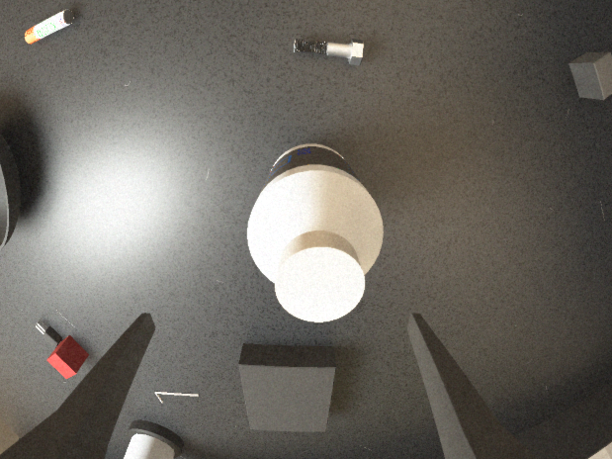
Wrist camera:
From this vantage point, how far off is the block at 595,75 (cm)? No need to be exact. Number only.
15

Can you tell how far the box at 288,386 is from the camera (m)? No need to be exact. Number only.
0.26

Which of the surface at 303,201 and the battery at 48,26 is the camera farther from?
battery at 48,26

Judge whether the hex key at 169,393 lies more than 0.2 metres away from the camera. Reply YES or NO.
YES

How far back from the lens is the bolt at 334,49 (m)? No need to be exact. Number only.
0.17

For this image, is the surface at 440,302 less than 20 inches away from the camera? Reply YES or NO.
YES

